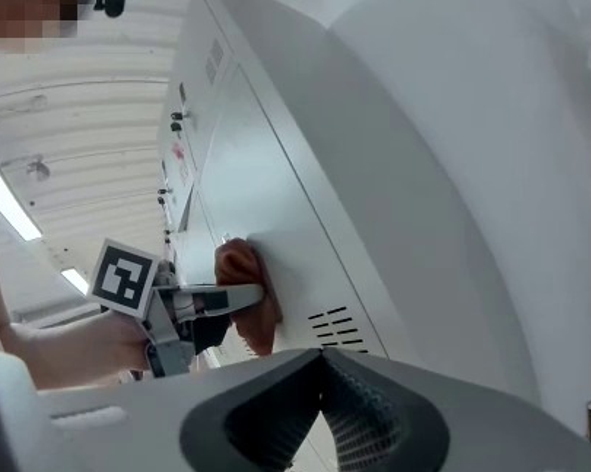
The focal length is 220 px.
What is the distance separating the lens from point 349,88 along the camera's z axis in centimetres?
31.8

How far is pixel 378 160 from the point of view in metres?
0.239

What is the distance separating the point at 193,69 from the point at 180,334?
51.4 centimetres

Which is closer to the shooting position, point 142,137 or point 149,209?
point 142,137

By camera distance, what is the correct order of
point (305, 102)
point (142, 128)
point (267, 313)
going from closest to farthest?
1. point (305, 102)
2. point (267, 313)
3. point (142, 128)

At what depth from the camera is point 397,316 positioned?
0.472 feet

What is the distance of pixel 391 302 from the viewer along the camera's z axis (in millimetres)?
146

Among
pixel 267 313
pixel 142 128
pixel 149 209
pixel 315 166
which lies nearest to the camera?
pixel 315 166

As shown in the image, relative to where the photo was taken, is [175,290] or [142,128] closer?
[175,290]

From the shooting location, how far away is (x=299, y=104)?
20.7 cm

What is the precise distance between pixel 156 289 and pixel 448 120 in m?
0.609

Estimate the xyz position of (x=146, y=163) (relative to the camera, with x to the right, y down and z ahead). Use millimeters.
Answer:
(-1552, -745, 2048)

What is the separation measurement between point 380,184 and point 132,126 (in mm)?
2227

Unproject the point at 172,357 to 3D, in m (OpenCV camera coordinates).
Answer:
(-0.142, 0.136, 0.219)

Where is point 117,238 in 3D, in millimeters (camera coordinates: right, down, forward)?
(-2583, 17, 2790)

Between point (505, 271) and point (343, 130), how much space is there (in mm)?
467

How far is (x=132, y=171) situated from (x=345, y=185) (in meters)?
2.615

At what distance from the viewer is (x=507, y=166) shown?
0.324 meters

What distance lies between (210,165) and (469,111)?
544 mm

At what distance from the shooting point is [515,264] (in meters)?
0.336

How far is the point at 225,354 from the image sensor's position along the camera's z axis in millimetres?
622

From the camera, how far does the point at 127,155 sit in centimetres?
182.2

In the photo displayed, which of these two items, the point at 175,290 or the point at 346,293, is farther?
the point at 175,290
